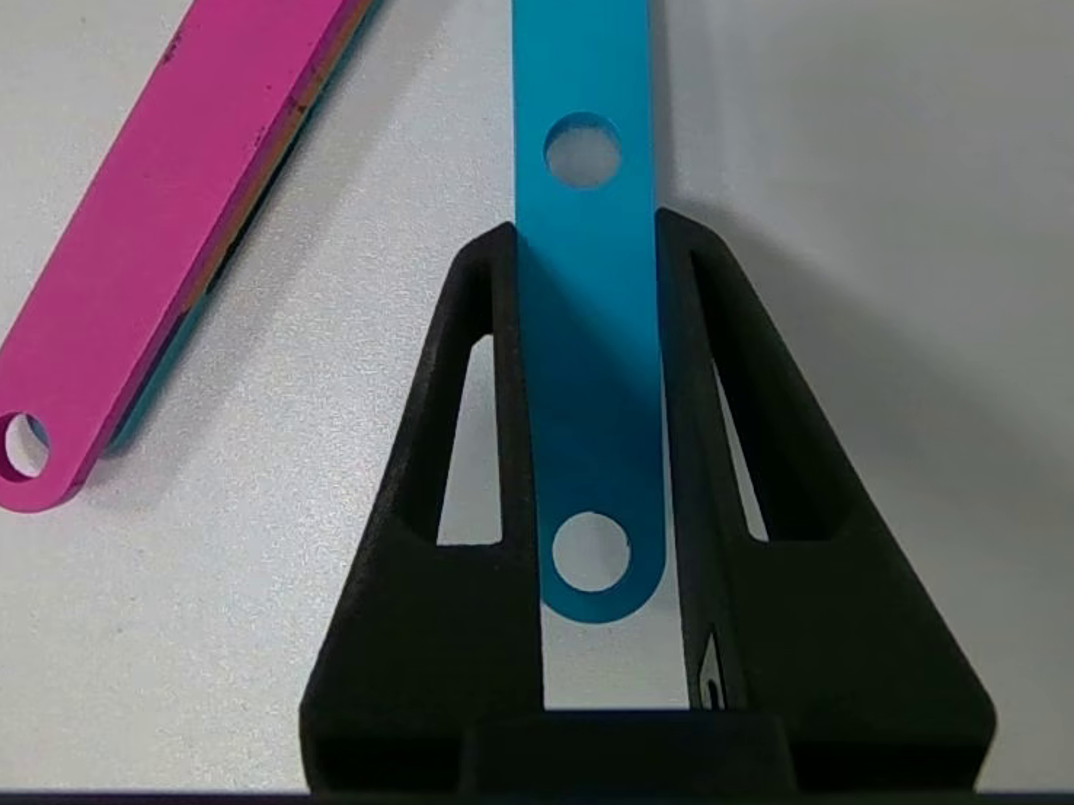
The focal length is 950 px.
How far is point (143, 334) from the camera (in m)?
0.130
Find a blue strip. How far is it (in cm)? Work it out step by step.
Location: (579, 50)
Endpoints: (514, 192), (655, 187)
Span in the image = √((655 − 514)² + (192 − 187)²) = 141 px
Physical span ≈ 1.8 cm
Distance from the camera = focal length × physical span ÷ span in the image = 950 × 1.8 ÷ 141 = 12.1 cm
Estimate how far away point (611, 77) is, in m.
0.124
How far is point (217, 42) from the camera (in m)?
0.130
